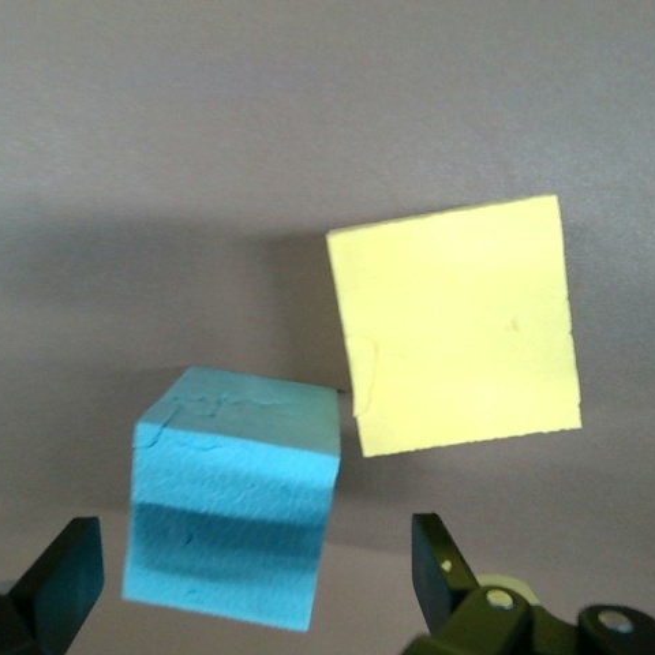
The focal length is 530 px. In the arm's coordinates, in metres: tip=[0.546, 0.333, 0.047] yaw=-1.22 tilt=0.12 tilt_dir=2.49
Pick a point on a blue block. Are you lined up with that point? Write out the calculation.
Blue block: at (235, 498)
Going straight down, the gripper lands at: (257, 521)
Gap right in the picture: about -0.005 m
Gap up in the picture: about 0.013 m
Picture right, in the arm's axes = (cos(yaw), sin(yaw)) = (cos(-1.22), sin(-1.22)) = (0.344, -0.939)
Picture up, in the arm's axes = (-sin(yaw), cos(yaw)) = (0.939, 0.344)
Move = gap right * picture right + gap up * picture up = -0.005 * (0.344, -0.939) + 0.013 * (0.939, 0.344) = (0.010, 0.009) m
Goal = tip + move = (0.546, 0.333) + (0.010, 0.009) = (0.556, 0.342) m
Distance to move = sqrt(0.010^2 + 0.009^2) = 0.013 m
Lined up (within 0.02 m)? 0.013 < 0.02, so yes
